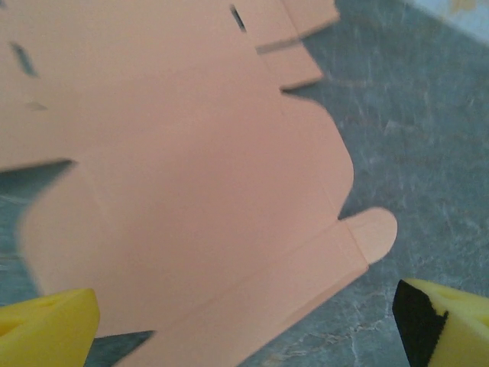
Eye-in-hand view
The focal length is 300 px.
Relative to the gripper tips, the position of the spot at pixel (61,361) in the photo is lower.
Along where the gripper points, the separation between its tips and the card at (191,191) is 0.095 m.
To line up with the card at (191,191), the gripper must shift left.
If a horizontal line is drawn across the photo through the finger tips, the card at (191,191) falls above it.
